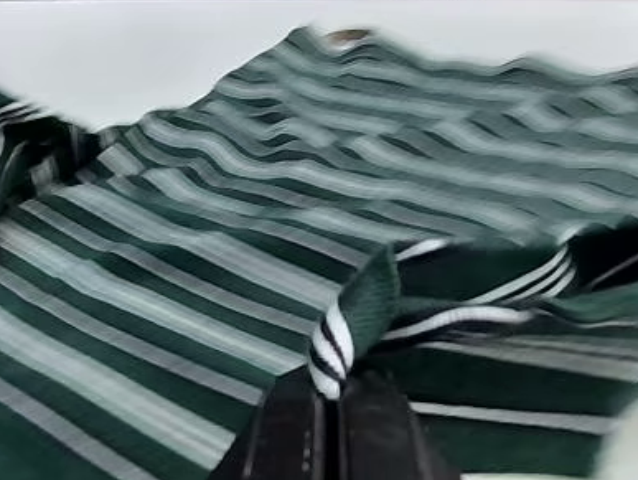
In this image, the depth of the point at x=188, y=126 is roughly 32.7 cm.
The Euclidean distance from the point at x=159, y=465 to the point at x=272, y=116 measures 23.4 cm.
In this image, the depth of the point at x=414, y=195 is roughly 23.5 cm.
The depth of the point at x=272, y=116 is 32.1 cm.
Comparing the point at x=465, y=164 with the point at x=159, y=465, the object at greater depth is the point at x=465, y=164.
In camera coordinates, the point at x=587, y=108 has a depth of 29.2 cm.
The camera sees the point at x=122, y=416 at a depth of 14.5 cm.
